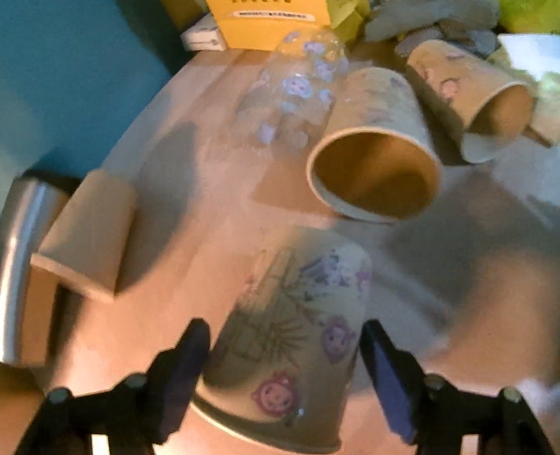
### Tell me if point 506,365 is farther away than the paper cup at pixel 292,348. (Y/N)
Y

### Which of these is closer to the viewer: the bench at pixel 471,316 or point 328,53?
The bench at pixel 471,316

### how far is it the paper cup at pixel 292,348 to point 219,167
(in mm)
168mm

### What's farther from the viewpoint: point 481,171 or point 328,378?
Point 481,171

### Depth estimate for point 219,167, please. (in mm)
219mm

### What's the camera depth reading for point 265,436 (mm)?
68mm

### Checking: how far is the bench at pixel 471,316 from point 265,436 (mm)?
133mm

